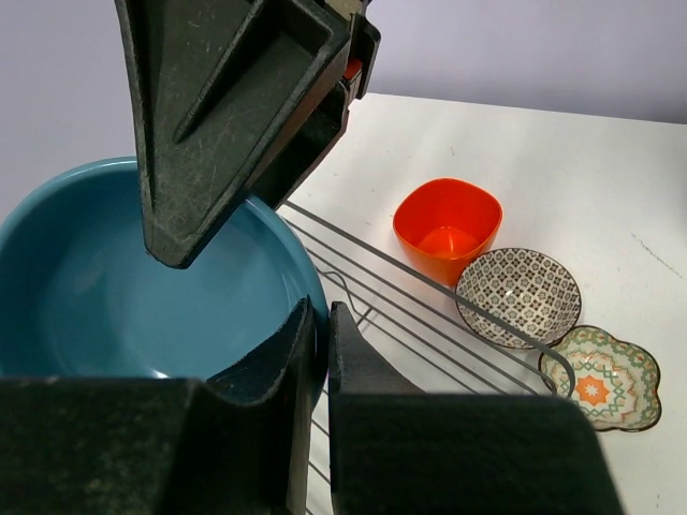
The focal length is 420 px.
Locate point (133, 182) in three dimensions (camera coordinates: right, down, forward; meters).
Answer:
(-0.071, -0.027, 0.143)

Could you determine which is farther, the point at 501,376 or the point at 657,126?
the point at 657,126

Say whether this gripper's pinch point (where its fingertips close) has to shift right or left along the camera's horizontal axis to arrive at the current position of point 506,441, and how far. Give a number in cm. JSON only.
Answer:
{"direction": "right", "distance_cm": 1.8}

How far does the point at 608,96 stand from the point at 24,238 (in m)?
0.738

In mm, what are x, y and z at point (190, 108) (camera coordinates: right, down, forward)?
(-42, -42, 115)

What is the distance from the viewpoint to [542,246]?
50.9 cm

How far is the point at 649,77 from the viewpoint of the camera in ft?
1.896

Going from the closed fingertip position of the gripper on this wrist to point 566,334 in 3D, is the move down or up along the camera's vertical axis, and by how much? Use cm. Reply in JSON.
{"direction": "down", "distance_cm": 5.0}

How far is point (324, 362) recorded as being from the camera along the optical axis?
0.439 ft

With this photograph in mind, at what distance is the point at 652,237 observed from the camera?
0.485 meters

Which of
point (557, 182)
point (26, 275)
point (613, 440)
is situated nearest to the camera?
point (26, 275)

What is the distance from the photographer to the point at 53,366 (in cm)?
15.9

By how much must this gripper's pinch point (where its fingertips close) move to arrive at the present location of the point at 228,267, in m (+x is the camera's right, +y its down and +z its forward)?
(-0.040, -0.015, 0.021)

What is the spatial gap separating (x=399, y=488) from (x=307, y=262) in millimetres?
110

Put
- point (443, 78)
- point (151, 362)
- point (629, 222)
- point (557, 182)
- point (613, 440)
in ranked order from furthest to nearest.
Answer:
point (443, 78) > point (557, 182) > point (629, 222) > point (613, 440) > point (151, 362)

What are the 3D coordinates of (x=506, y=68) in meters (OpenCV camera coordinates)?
(0.259, -0.303, 0.657)

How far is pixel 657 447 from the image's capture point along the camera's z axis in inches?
14.44

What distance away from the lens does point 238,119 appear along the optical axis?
116 millimetres

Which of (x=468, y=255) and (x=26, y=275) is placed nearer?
(x=26, y=275)

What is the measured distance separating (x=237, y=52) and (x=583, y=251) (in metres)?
0.497

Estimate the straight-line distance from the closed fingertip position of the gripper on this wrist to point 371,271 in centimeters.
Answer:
38.9

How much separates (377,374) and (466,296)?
14.79 inches

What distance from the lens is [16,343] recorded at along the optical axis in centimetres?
14.8

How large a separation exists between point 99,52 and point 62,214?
48.0 cm

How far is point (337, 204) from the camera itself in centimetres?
62.5

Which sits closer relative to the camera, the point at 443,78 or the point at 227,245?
the point at 227,245
